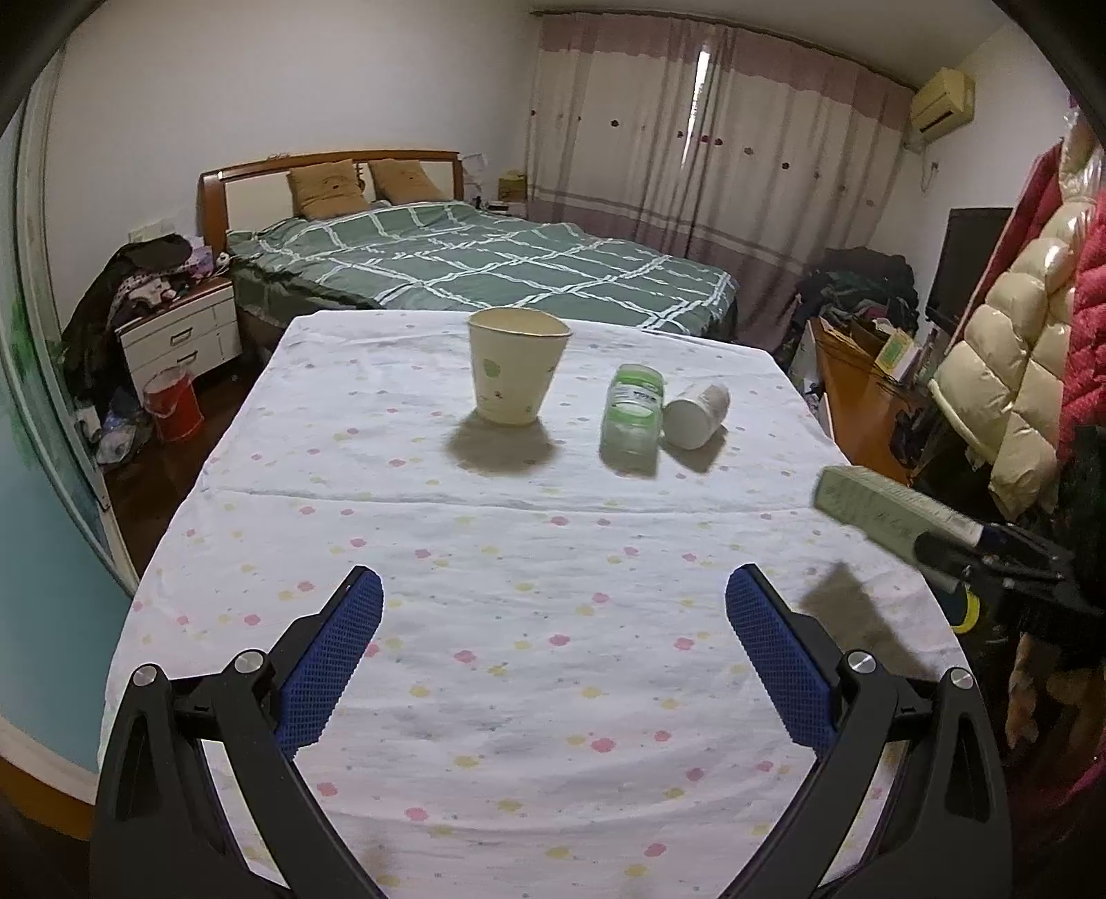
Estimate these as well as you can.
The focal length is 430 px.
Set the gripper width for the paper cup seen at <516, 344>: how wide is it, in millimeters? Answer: 67 mm
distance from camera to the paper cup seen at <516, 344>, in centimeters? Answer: 30.9 cm
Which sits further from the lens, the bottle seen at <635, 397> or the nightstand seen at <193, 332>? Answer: the nightstand
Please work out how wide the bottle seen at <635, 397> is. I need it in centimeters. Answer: 4.5 cm
